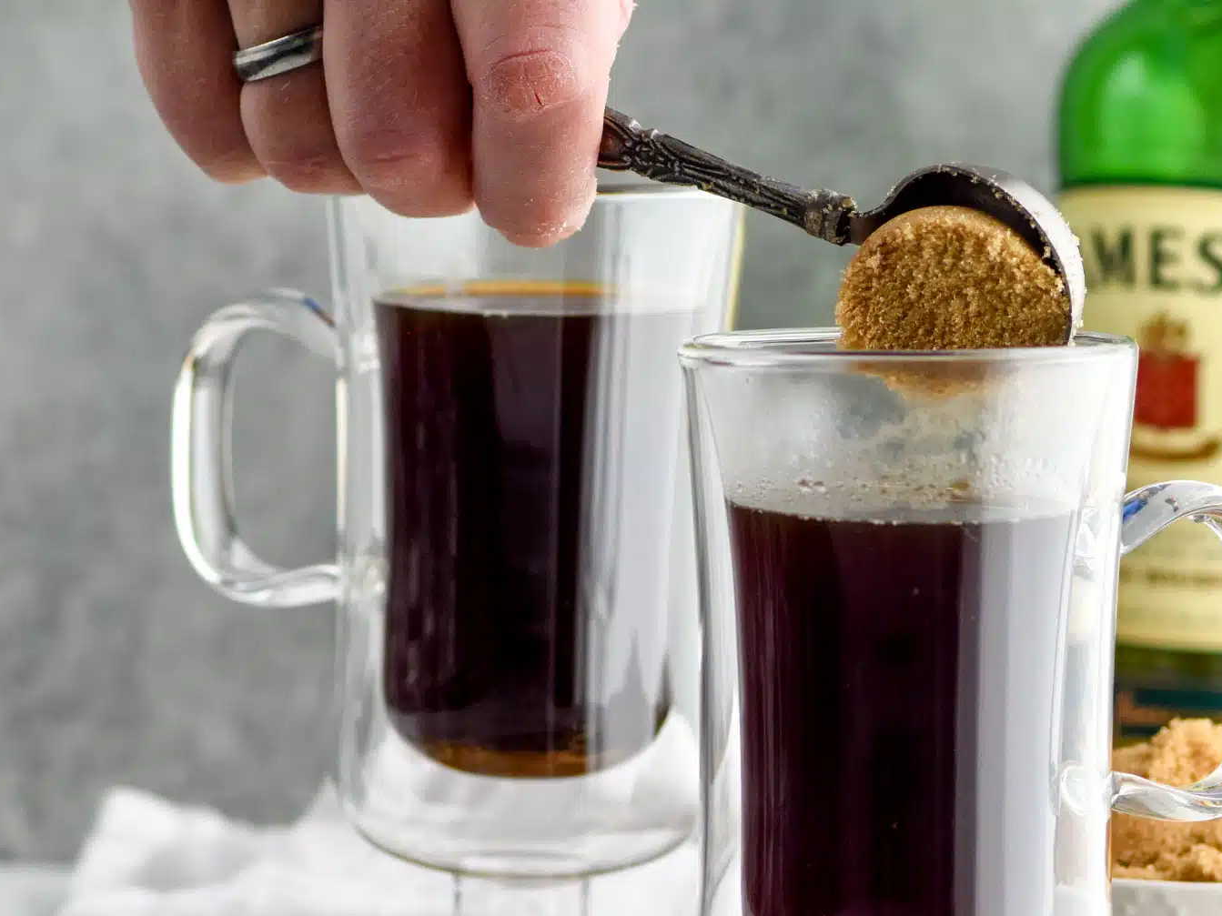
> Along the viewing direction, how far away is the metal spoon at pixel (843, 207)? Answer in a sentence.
The camera sees the metal spoon at pixel (843, 207) at a depth of 63.1 cm.
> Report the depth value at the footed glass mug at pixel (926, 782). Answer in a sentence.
The estimated depth of the footed glass mug at pixel (926, 782) from the camera is 60.4 cm.
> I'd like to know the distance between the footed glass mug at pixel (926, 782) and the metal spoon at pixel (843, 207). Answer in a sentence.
The straight-line distance between the footed glass mug at pixel (926, 782) and the metal spoon at pixel (843, 207) is 9.9 cm.
